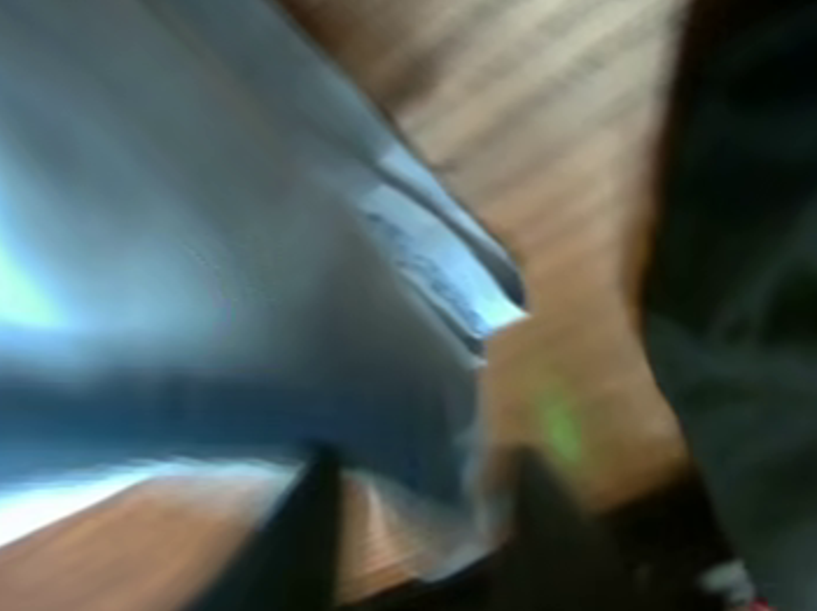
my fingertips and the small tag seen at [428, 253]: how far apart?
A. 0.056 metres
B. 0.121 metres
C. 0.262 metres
A

